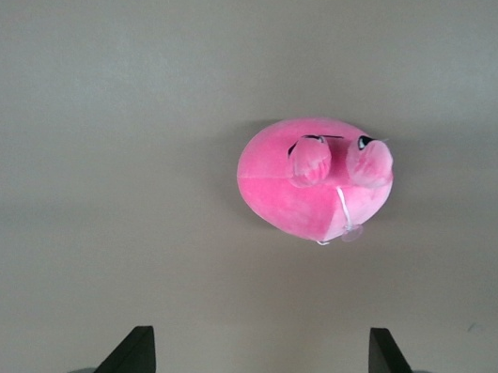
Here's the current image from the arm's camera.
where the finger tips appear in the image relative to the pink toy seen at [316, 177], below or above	Below.
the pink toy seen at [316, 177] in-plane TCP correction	Right 3.9 cm, up 7.9 cm.
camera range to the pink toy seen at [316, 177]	33.5 cm.
